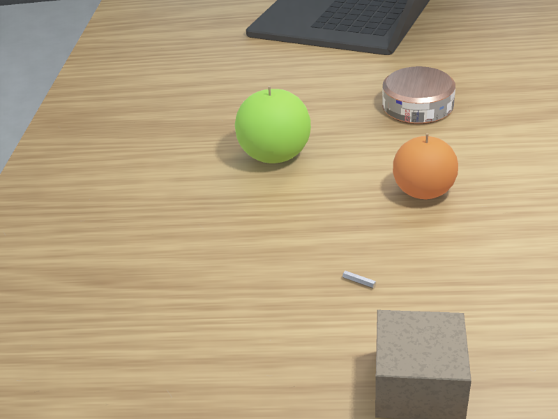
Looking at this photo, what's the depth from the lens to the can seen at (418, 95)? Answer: 824 mm.
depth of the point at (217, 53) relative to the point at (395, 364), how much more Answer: 521 mm.
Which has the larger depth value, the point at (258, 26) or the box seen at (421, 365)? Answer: The point at (258, 26).
